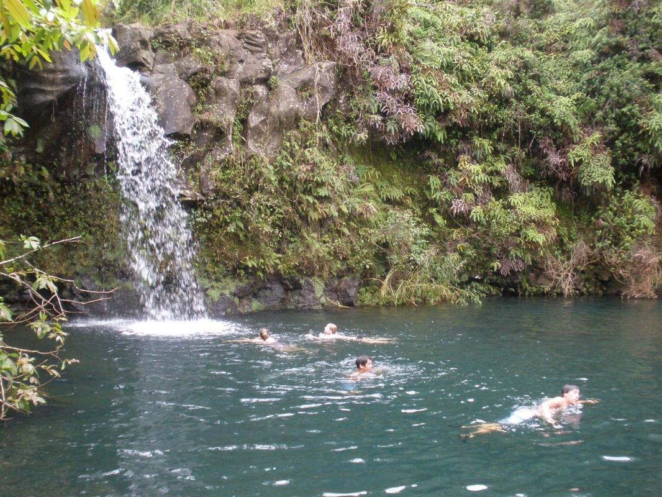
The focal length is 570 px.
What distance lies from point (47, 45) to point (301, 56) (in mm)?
11752

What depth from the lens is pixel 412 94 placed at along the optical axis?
16703 mm

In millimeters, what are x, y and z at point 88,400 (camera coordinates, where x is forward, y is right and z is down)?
(6672, -2834, 1775)

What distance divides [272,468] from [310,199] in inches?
399

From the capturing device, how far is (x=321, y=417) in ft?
20.4

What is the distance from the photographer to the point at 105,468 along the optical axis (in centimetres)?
488

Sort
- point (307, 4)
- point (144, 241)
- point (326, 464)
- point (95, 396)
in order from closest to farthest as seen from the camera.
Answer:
1. point (326, 464)
2. point (95, 396)
3. point (144, 241)
4. point (307, 4)

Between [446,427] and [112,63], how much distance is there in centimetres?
1120

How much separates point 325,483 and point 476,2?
2036 cm

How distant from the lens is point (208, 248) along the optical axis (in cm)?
1371

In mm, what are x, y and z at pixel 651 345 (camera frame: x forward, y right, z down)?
(9859, 5529, 1668)

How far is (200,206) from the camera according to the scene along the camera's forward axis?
44.5 feet

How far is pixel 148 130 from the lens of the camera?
42.8ft

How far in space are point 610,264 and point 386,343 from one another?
9.93m

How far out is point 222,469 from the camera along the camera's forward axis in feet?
16.0

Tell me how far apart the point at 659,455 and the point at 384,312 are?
856 cm

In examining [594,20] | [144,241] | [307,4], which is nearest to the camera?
[144,241]

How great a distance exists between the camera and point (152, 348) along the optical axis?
948cm

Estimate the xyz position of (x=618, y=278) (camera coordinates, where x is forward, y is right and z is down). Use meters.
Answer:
(16.64, 8.37, 0.88)

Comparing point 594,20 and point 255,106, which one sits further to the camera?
point 594,20

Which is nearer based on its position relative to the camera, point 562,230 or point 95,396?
point 95,396

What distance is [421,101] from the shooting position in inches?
648

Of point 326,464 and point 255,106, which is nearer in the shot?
point 326,464
